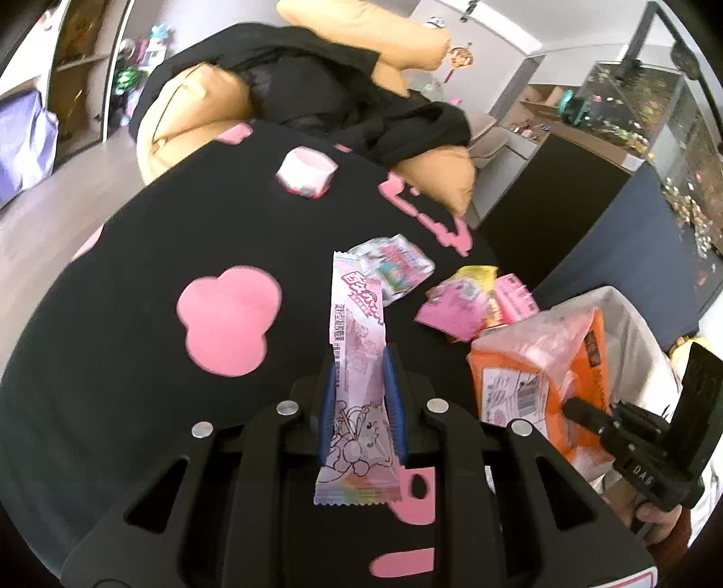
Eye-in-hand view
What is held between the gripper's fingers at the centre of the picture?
a long, thin candy packet
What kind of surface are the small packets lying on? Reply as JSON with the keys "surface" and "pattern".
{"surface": "cloth-like covering", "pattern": "pink shapes on a dark background"}
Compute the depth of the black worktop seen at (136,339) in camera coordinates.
About 0.122 m from the camera.
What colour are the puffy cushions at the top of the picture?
yellowish tan
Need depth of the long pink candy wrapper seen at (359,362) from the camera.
I'd say 0.119 m.
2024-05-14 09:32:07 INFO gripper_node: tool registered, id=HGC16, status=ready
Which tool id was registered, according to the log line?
HGC16
